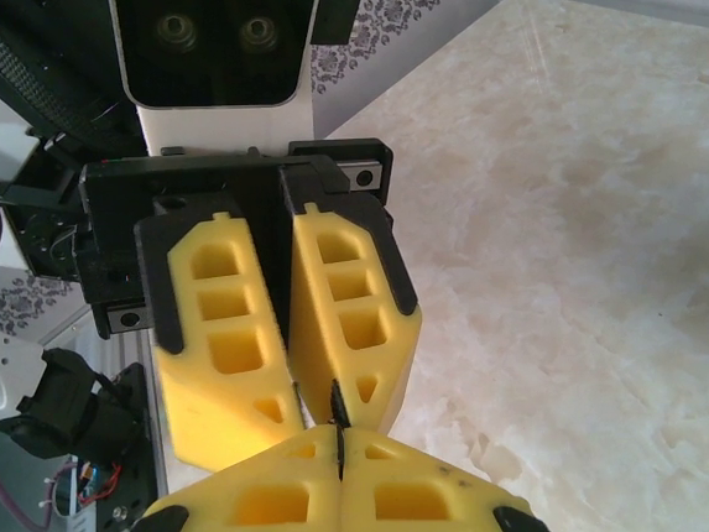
measured distance the surface at (254, 413) to the surface at (198, 230):
48 mm
estimated depth of the surface at (342, 314):
115 mm
the surface at (89, 150)-the surface at (536, 350) closer to camera:
the surface at (89, 150)
depth margin the surface at (239, 224) over the surface at (254, 413):
27 mm
the surface at (376, 109) camera distance:
700 mm
the surface at (89, 150) ↔ the surface at (536, 350) distance:
329 mm
